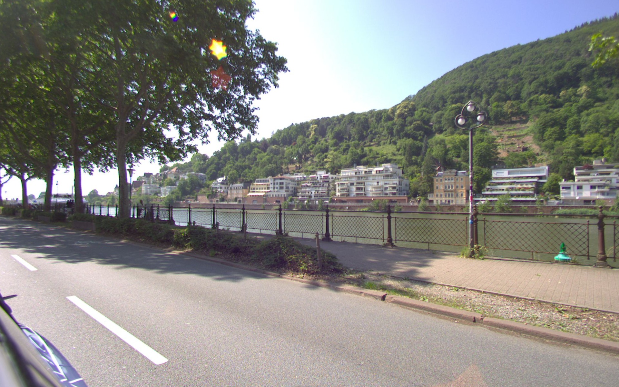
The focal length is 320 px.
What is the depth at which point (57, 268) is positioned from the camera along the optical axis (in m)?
7.15

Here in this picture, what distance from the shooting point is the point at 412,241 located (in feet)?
31.6

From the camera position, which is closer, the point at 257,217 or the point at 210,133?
the point at 257,217

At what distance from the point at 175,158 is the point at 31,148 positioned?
27729 millimetres

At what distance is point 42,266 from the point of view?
24.2 ft

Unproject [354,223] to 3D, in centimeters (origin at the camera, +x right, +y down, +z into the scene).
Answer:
(171, 105, 1109)

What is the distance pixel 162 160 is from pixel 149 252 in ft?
77.2

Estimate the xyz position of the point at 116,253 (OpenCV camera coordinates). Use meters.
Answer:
(-5.65, 1.79, 9.64)

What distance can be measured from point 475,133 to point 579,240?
3.24 meters

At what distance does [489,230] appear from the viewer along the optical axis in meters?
8.29

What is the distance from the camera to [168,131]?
3276 centimetres

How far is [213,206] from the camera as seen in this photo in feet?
54.9

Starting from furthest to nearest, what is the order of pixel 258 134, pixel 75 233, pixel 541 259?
pixel 258 134
pixel 75 233
pixel 541 259

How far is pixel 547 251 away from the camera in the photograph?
24.9 feet

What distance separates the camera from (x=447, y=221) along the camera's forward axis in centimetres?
905

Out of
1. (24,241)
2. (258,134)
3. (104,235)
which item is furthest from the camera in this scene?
(258,134)

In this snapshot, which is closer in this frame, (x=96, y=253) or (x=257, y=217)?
(x=96, y=253)

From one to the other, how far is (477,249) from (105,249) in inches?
444

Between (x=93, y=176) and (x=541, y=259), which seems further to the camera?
(x=93, y=176)

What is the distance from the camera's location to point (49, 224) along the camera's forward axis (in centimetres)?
2260

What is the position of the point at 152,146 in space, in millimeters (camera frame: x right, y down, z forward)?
(-13569, -3967, 28619)

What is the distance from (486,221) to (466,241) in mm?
730

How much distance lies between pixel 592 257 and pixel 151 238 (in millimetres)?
12984
